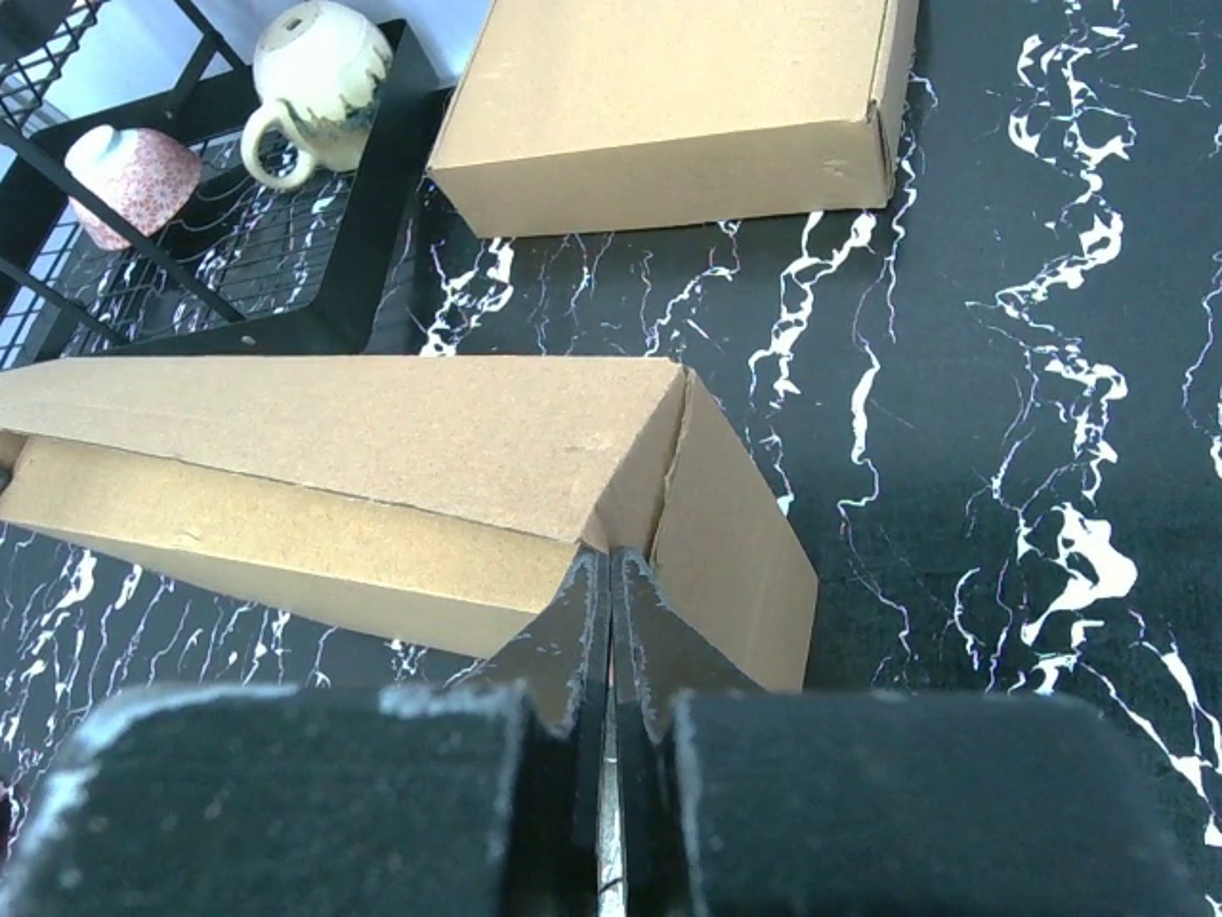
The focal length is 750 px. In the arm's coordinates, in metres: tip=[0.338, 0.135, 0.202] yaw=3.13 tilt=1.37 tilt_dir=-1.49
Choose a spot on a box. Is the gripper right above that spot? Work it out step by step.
Box: at (604, 113)
Going straight down, the gripper lands at: (609, 564)
Error right in the picture ≈ -0.055 m
Error up in the picture ≈ 0.301 m
Picture right, in the arm's axes = (cos(yaw), sin(yaw)) = (cos(3.13), sin(3.13)) = (-1.000, 0.012)
Picture up, in the arm's axes = (-sin(yaw), cos(yaw)) = (-0.012, -1.000)
Move = error right * picture right + error up * picture up = -0.055 * (-1.000, 0.012) + 0.301 * (-0.012, -1.000) = (0.051, -0.302) m
Goal = tip + move = (0.338, 0.135) + (0.051, -0.302) = (0.389, -0.167) m
Length of the move = sqrt(0.051^2 + (-0.302)^2) = 0.306 m
Lined up (within 0.02 m)? 0.306 >= 0.02, so no
